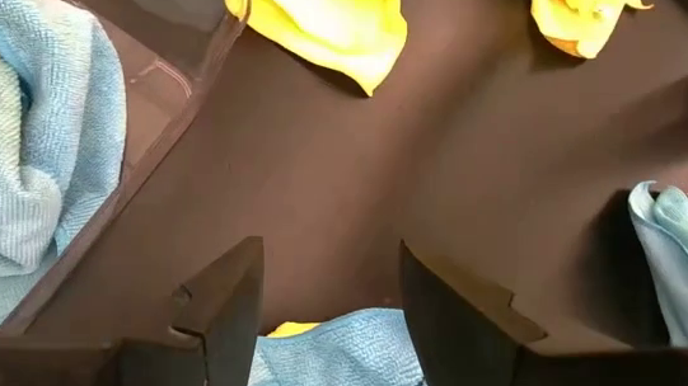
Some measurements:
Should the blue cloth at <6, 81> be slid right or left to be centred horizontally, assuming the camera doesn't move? right
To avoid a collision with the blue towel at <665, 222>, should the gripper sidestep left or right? left
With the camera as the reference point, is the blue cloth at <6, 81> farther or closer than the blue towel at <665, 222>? closer
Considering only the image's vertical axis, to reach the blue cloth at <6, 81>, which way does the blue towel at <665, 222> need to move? up
